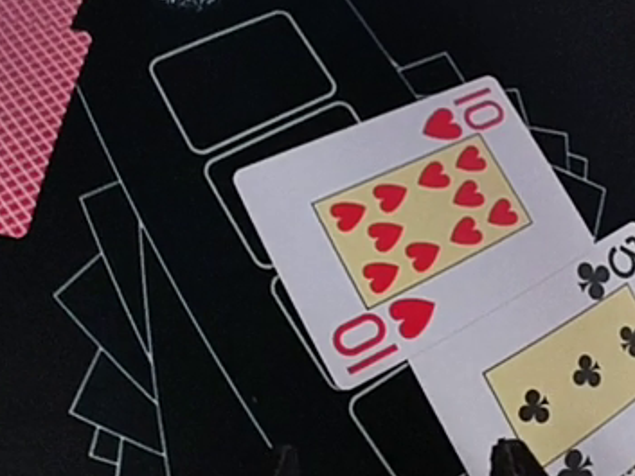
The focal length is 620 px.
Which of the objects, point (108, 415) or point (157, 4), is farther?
point (157, 4)

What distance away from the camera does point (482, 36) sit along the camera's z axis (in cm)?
18.9

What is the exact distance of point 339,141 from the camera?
169 mm

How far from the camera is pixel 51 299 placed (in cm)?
14.4

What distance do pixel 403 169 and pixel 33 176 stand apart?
10.1cm

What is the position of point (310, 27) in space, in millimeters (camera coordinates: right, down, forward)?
(-3, -63, 179)

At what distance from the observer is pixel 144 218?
0.154m

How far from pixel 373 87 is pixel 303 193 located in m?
0.040

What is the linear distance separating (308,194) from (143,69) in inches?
2.34

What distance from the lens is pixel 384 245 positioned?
0.162 meters

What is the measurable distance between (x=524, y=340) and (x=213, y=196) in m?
0.091

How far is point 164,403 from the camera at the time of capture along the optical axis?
0.142 meters

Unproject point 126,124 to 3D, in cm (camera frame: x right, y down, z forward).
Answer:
(-5.2, -2.9, 16.1)

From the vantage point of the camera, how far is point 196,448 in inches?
5.52

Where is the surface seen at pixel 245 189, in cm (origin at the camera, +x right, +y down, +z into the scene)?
(-1.9, -1.2, 16.1)

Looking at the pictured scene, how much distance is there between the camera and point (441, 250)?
6.47 inches

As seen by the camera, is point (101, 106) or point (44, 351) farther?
point (101, 106)

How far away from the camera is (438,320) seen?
0.158 meters

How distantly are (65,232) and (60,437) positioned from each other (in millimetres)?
51

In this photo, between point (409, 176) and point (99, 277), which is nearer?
point (99, 277)
